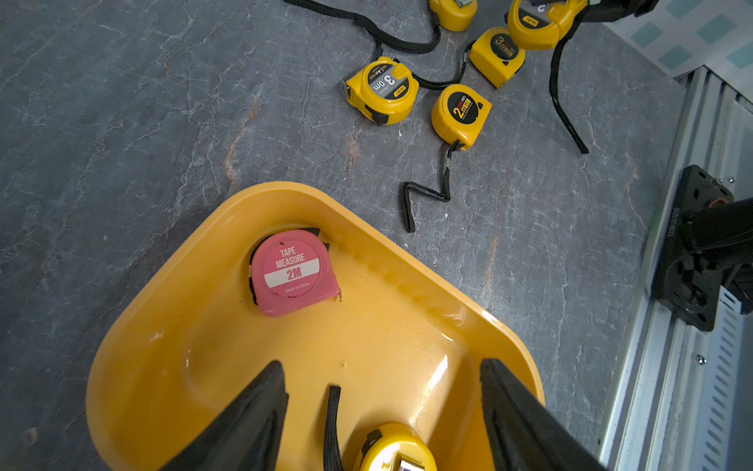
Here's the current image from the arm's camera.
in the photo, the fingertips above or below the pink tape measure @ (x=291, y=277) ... below
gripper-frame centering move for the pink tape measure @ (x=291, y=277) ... 7 cm to the left; 3 cm down
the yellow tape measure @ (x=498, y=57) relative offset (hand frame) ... 14 cm to the right; 11 cm up; 29 cm forward
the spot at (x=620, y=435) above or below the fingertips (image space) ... below
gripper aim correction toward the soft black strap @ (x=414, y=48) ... 4 cm to the right; 12 cm up
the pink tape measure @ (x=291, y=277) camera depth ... 20 cm
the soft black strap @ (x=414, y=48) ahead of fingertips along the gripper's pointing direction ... 30 cm
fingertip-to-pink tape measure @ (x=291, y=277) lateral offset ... 7 cm to the left
